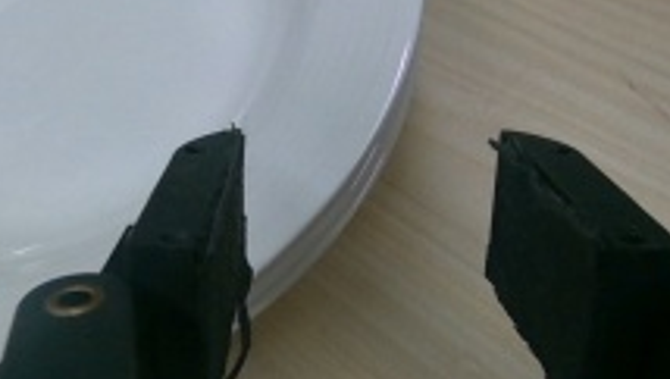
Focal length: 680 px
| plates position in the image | <39, 10> |
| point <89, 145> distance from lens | 20.7 cm |
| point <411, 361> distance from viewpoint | 17.4 cm |
